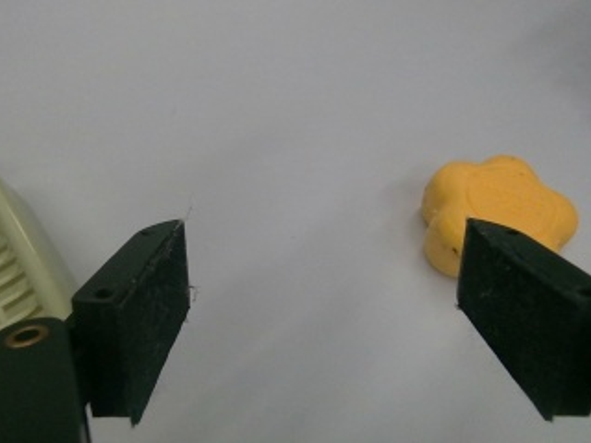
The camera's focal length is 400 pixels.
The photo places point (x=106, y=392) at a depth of 68 mm.
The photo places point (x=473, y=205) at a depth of 172 mm.
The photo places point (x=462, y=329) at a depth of 177 mm.
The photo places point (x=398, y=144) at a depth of 235 mm.
